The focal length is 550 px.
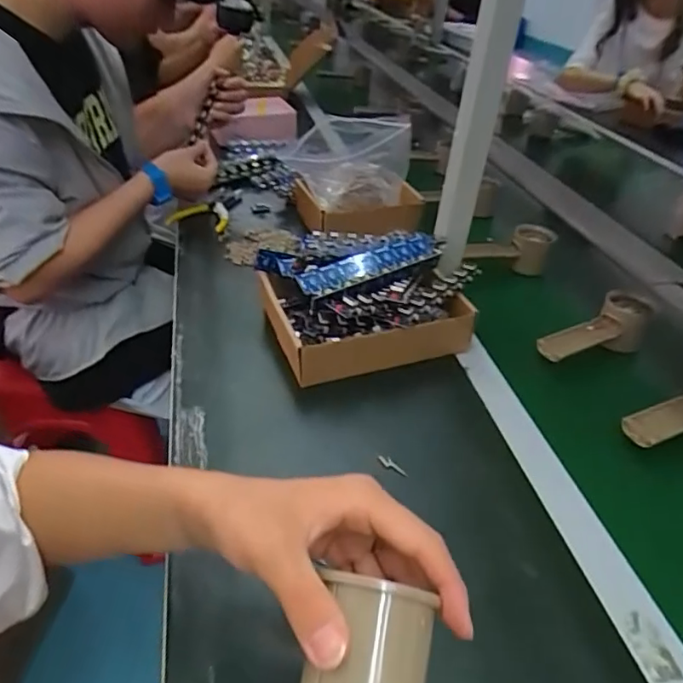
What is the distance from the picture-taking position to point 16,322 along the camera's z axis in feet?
2.78

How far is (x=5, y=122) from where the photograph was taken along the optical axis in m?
0.60

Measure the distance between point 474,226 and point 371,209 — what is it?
23.8 centimetres

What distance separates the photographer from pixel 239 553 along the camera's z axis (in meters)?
0.24

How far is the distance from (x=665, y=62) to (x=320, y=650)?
2.16m

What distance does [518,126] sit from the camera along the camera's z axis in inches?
62.88

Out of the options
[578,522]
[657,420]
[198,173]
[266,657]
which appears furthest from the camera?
[198,173]

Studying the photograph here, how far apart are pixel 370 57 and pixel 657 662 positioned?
217.1 centimetres

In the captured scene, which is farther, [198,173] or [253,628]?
[198,173]

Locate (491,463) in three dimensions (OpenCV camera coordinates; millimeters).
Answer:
(133, 108, 485)

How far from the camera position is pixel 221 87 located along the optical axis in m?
0.86

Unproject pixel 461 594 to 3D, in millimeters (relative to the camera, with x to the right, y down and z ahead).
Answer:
(50, 105, 229)

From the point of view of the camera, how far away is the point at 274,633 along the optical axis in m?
0.38

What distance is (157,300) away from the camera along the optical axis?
0.88 metres

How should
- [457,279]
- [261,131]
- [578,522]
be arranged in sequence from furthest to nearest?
[261,131] > [457,279] > [578,522]

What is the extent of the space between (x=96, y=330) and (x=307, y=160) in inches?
16.18

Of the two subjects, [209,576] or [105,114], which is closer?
[209,576]

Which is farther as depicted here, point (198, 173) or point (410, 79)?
point (410, 79)

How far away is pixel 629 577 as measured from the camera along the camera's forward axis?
41.4cm

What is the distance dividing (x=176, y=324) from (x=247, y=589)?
33.2 centimetres

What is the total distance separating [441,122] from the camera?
150.4cm

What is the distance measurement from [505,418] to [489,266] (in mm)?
304

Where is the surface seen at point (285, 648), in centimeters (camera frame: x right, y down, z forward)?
(-3.9, 21.3, 38.0)
